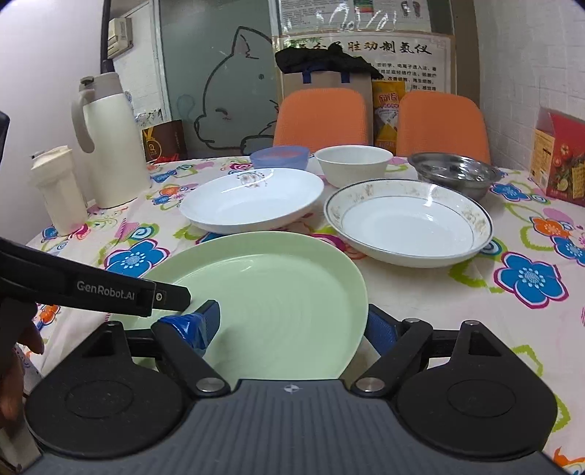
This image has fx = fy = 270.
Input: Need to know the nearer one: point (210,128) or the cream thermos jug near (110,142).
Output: The cream thermos jug near (110,142)
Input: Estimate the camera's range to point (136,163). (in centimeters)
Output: About 44.7 centimeters
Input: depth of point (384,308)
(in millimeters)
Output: About 188 millimeters
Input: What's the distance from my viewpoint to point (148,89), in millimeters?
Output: About 1564 millimeters
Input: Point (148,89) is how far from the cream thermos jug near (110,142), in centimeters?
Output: About 165.7 centimeters
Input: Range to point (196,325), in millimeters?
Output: About 104 millimeters
